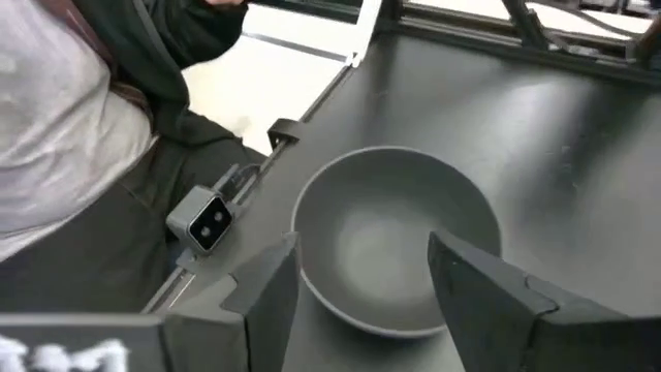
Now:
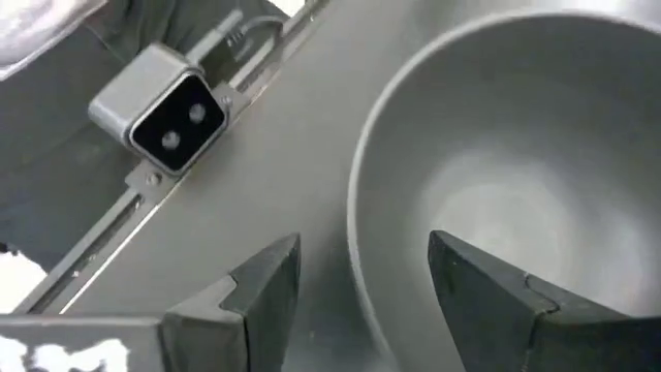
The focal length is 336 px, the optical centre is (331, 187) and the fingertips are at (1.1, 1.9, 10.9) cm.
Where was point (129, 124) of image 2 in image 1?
[188, 223]
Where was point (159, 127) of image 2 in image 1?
[200, 225]
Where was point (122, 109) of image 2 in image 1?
[184, 216]
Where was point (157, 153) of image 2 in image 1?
[199, 239]
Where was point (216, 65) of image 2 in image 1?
[227, 192]
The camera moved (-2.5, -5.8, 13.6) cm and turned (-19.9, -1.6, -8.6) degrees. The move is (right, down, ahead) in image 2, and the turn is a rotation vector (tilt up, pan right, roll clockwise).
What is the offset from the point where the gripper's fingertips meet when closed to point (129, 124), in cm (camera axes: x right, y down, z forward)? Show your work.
In image 1: (188, 223)
Lens distortion: small
With the camera's turn undone = (188, 223) rotated by (19.9, 1.6, 8.6) degrees = (199, 83)
Disparity in x = 199 − 129 = 70 px
Pixels from centre = 199 − 331 = -132 px
Depth = (focal length × move right − pixels from centre × move ahead) / disparity = (336 × (-2.5) − (-132) × 13.6) / 70 = (-840 − (-1795.2)) / 70 = 955.2 / 70 = 13.6 cm
Right of the camera = (x − centre x) × depth / focal length = (129 − 331) × 13.6 / 336 = -8.2 cm
Down from the camera = (y − centre y) × depth / focal length = (124 − 187) × 13.6 / 336 = -2.5 cm
Offset = (right, down, depth) − fingertips = (-8.2, -2.5, 13.6) − (1.1, 1.9, 10.9) = (-9.3, -4.4, 2.7) cm
Would closing now pinch that exact spot? no
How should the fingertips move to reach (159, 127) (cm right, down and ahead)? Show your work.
In image 1: (200, 225)
Lens distortion: small
With the camera's turn undone = (200, 225) rotated by (19.9, 1.6, 8.6) degrees = (211, 87)
Disparity in x = 211 − 159 = 52 px
Pixels from centre = 211 − 331 = -120 px
Depth = (focal length × move right − pixels from centre × move ahead) / disparity = (336 × (-2.5) − (-120) × 13.6) / 52 = (-840 − (-1632)) / 52 = 792 / 52 = 15.2 cm
Right of the camera = (x − centre x) × depth / focal length = (159 − 331) × 15.2 / 336 = -7.8 cm
Down from the camera = (y − centre y) × depth / focal length = (127 − 187) × 15.2 / 336 = -2.7 cm
Offset = (right, down, depth) − fingertips = (-7.8, -2.7, 15.2) − (1.1, 1.9, 10.9) = (-8.9, -4.6, 4.3) cm
Would closing now pinch that exact spot? no
